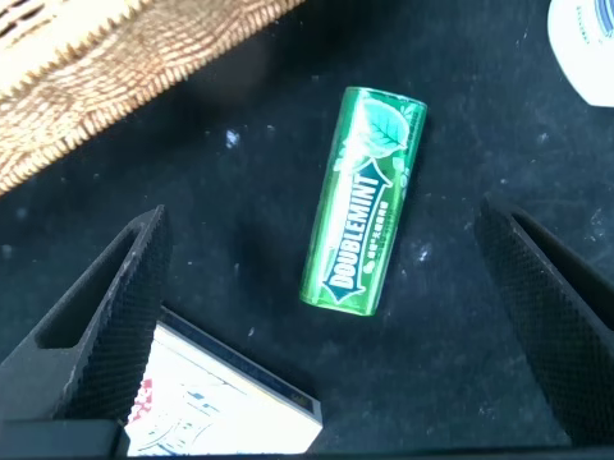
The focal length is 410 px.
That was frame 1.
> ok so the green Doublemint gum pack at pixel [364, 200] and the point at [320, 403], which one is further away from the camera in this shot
The point at [320, 403]
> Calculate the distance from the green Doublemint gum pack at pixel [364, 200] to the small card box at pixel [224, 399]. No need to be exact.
9 cm
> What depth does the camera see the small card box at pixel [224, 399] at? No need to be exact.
16 cm
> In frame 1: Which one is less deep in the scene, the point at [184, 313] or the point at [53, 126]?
The point at [53, 126]
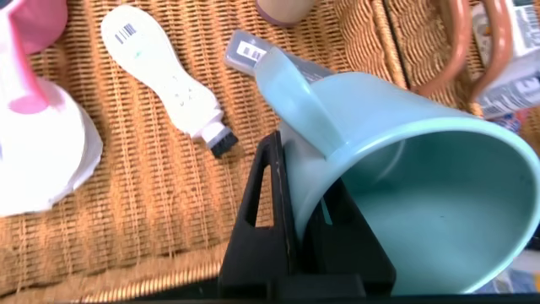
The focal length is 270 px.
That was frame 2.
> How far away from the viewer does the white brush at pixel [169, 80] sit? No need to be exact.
23 cm
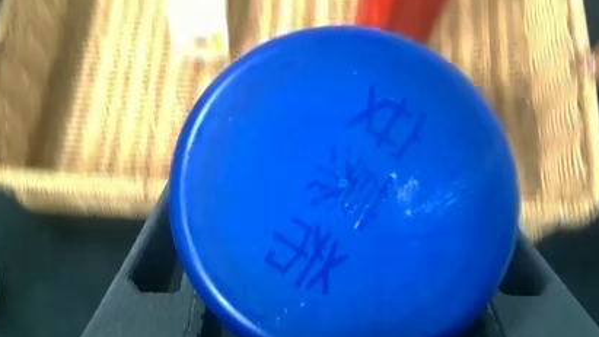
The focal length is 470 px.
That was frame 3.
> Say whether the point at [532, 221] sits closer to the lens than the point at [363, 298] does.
No
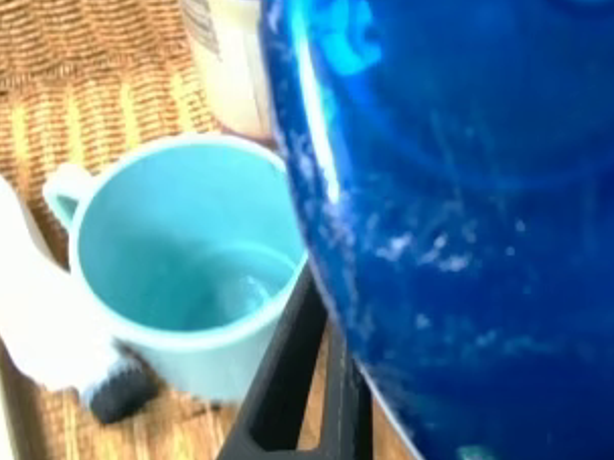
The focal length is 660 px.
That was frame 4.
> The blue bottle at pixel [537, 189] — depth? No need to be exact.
5 cm
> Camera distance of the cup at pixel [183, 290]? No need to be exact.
29 cm
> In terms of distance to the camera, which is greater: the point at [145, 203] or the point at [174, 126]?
The point at [174, 126]
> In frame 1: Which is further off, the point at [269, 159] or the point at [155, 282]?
The point at [269, 159]
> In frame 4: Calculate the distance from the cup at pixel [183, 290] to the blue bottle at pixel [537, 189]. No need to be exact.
25 cm
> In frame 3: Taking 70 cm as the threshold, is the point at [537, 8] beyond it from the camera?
No
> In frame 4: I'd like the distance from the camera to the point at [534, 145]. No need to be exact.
5 cm
